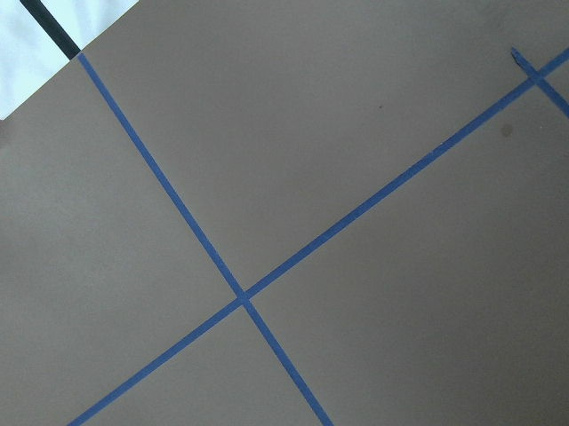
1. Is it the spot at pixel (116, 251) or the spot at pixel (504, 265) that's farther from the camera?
the spot at pixel (116, 251)
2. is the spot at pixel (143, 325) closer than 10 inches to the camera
no
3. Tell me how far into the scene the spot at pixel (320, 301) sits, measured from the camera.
18.1 inches
